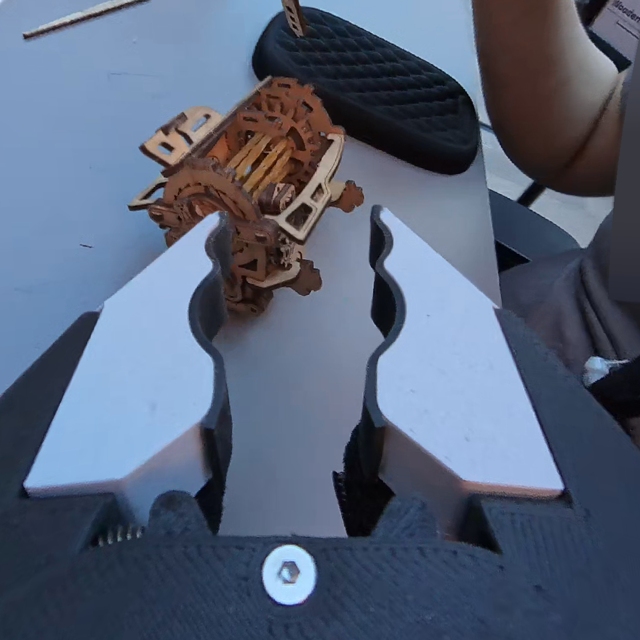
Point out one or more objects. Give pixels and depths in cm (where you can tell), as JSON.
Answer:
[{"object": "thin wooden stick", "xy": [88, 12], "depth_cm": 25.9}, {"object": "model", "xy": [247, 181]}]

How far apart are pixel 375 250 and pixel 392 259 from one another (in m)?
0.019

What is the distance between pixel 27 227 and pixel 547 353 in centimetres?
20.2

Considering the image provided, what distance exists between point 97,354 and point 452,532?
0.065 metres

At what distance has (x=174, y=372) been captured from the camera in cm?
8.1

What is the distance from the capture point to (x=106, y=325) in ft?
0.293

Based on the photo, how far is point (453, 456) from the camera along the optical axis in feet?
0.230

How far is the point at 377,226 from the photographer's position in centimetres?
12.0

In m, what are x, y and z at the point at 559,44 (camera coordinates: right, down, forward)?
(0.167, -0.193, 0.299)

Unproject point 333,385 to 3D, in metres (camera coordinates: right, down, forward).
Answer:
(0.006, 0.027, 0.216)

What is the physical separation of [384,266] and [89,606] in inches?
3.08

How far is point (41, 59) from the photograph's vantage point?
23.3 centimetres

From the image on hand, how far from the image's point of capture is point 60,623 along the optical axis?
0.167 feet

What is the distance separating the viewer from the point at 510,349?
86 millimetres

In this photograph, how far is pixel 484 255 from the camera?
11.92 inches
